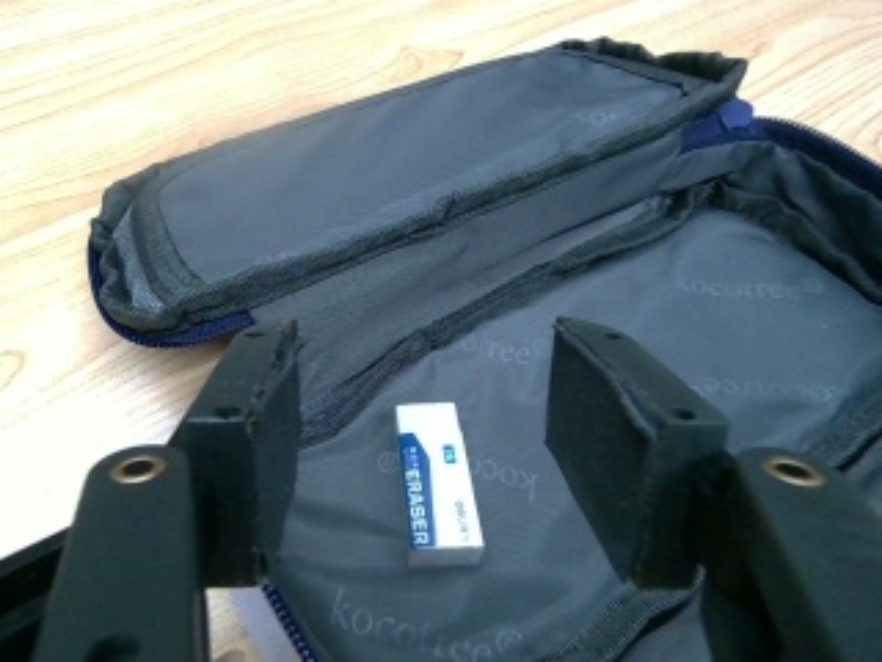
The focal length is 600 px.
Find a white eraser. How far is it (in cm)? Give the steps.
Location: (445, 539)
Edge pixels: (432, 404), (447, 564)
Size in the image = √((447 − 432)² + (564 − 404)²) = 161 px
True size ≈ 4.2 cm
Distance = focal length × true size / size in the image = 600 × 4.2 / 161 = 15.7 cm
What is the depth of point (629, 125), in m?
0.18
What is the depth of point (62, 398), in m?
0.19
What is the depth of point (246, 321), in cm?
16.0
